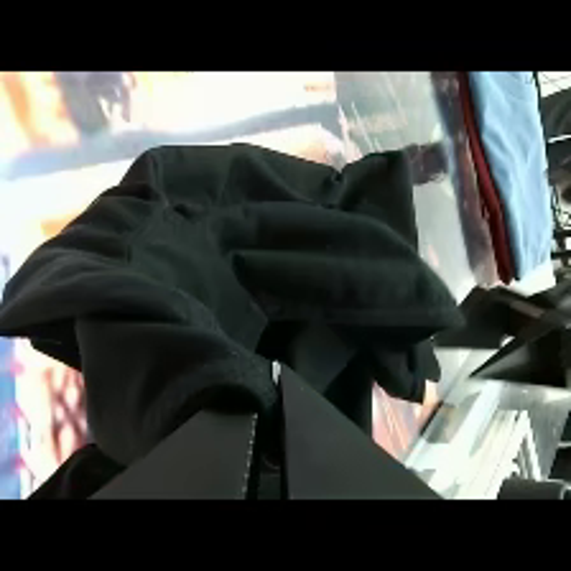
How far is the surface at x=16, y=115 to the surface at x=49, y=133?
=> 1.8 cm
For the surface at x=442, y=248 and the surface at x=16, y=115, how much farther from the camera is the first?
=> 41.7 cm
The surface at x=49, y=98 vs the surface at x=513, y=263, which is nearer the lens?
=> the surface at x=49, y=98
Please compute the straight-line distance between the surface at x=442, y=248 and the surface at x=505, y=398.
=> 28.4 cm
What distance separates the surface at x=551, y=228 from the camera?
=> 92.2 cm
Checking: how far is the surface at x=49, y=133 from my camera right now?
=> 30.4 cm
